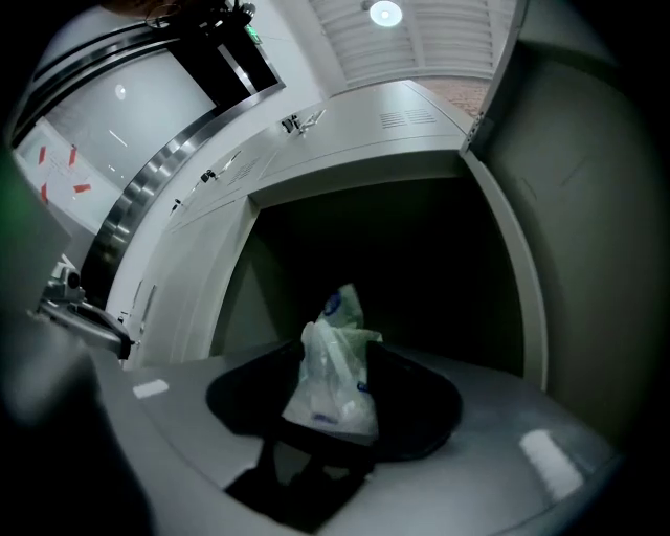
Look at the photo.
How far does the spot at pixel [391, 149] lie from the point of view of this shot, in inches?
4.9 in or so.

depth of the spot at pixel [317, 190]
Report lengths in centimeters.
16.6 cm or so.

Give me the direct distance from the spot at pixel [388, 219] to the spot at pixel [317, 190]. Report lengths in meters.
approx 0.094 m

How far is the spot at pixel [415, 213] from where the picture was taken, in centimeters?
The spot at pixel [415, 213] sits about 17.2 cm away.

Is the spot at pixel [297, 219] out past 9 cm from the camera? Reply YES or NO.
YES

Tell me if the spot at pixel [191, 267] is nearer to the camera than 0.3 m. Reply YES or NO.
YES

